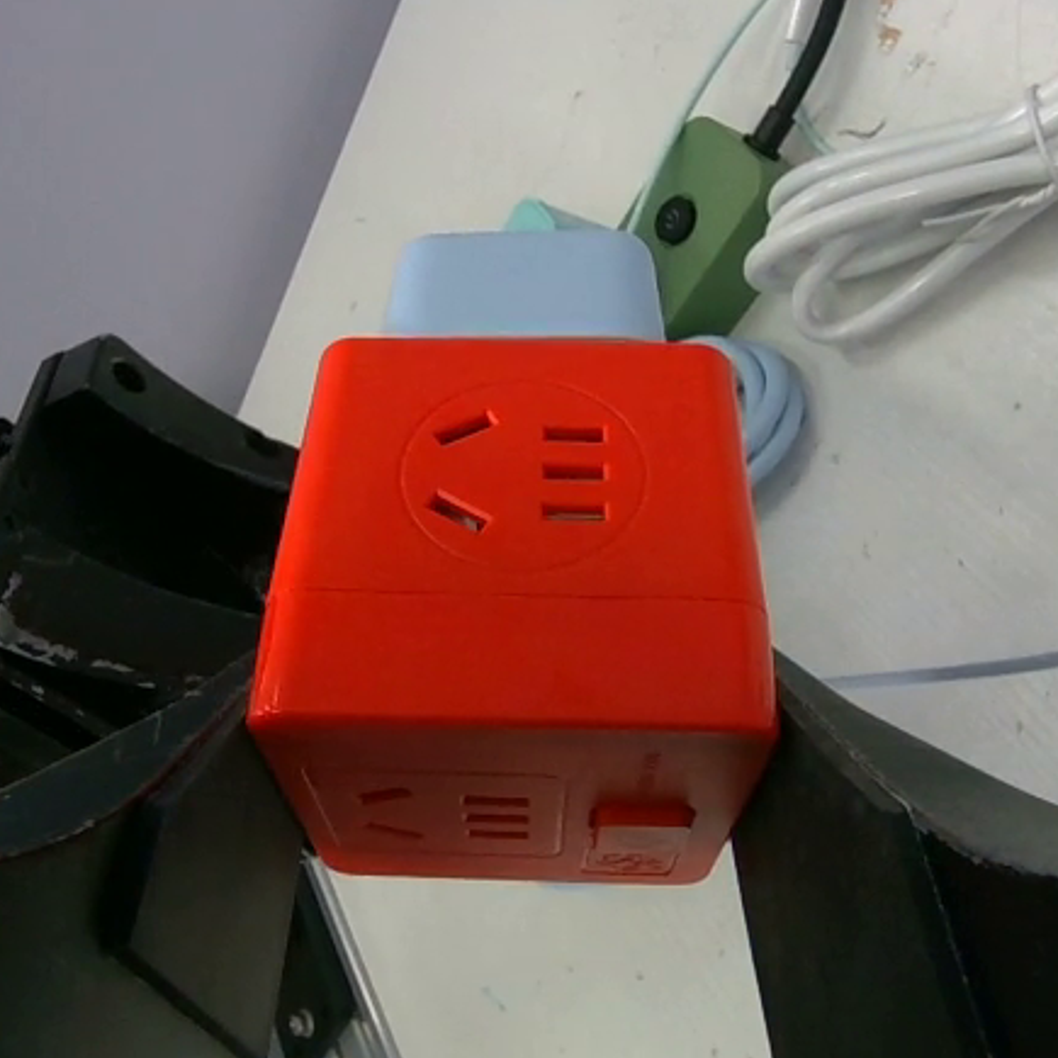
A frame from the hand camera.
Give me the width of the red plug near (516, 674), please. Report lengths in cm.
About 6cm
